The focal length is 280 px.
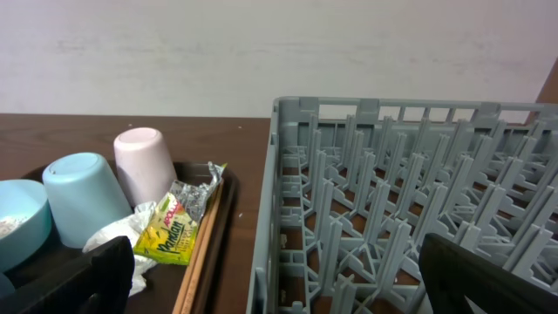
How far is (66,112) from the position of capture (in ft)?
2.028

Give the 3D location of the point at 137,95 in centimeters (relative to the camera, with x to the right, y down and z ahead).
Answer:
(-29.4, -12.8, 59.5)

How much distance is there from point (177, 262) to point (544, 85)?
2.453 ft

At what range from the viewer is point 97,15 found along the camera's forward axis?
1.704ft

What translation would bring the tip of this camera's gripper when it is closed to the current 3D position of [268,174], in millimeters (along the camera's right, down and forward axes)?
(-7, -18, 159)

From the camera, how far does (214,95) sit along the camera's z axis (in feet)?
1.944

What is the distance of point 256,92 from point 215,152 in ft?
0.567

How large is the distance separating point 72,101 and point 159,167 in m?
0.412

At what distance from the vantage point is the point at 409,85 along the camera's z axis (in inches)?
22.69

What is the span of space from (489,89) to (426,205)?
0.453 metres

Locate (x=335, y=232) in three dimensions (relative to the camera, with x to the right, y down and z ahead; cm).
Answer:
(4.7, 6.1, 22.6)

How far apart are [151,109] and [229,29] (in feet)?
0.798

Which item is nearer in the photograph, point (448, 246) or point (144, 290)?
point (448, 246)

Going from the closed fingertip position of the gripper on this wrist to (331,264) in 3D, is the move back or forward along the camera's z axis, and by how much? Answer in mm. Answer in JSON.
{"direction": "forward", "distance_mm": 155}

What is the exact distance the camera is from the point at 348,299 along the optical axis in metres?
0.182

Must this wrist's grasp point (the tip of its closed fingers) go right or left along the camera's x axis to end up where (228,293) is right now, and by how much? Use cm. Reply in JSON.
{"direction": "left", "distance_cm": 4.5}

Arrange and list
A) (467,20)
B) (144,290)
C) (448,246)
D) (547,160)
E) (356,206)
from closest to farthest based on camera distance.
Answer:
1. (448,246)
2. (144,290)
3. (356,206)
4. (547,160)
5. (467,20)

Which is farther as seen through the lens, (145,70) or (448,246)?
(145,70)

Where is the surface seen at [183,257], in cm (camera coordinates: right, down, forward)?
(-9.5, 10.4, 28.7)

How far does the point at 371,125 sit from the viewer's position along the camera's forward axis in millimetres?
439

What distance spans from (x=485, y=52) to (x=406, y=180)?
405 mm

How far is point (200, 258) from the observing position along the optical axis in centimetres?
28.7

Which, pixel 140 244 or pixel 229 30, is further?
pixel 229 30

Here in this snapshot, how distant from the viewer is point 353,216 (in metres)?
0.343

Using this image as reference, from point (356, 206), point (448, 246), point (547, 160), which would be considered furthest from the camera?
point (547, 160)

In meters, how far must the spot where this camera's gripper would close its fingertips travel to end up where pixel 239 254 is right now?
0.224

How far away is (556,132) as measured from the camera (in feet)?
1.289
